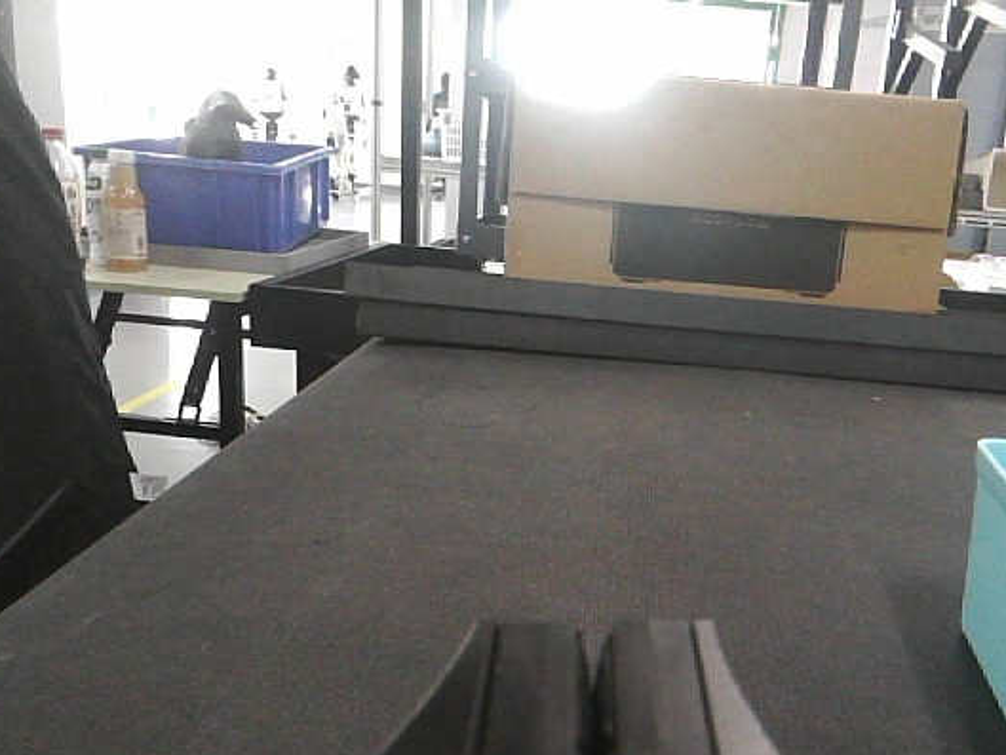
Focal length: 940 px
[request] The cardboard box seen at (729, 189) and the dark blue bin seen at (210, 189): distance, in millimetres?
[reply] 1156
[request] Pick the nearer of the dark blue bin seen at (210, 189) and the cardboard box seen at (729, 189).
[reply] cardboard box
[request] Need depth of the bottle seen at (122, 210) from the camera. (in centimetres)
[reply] 166.0
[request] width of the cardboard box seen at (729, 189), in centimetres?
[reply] 22.3
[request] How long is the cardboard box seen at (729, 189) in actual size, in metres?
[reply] 0.482
